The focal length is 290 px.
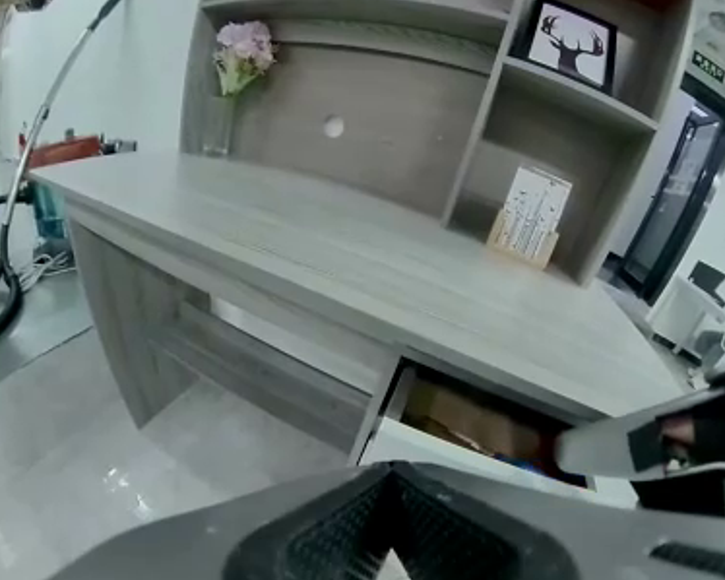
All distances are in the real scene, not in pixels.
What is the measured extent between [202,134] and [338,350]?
62.3 cm

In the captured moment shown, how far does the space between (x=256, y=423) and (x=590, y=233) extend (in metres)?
0.98

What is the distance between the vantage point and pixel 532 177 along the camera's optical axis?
40.2 cm

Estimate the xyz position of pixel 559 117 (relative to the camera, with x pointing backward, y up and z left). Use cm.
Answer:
(-42.6, 31.9, -34.4)

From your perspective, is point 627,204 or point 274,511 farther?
point 627,204

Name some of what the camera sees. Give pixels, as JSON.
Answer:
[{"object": "flower vase", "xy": [239, 59]}]

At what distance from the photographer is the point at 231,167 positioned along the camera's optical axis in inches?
20.47

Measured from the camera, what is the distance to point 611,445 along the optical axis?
0.10 m

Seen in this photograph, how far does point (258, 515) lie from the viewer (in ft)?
0.20

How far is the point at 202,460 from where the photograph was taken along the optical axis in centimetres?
68.5

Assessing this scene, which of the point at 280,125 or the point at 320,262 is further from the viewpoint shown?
the point at 280,125

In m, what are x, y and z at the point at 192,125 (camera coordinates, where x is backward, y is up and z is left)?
(-0.574, 0.373, 0.379)

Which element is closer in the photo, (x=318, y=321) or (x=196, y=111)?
(x=318, y=321)

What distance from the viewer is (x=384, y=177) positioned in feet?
1.94

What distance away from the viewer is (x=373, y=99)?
542mm

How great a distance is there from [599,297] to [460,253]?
0.26m

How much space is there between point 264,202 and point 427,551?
0.37m

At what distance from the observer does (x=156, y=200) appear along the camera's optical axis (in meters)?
0.29
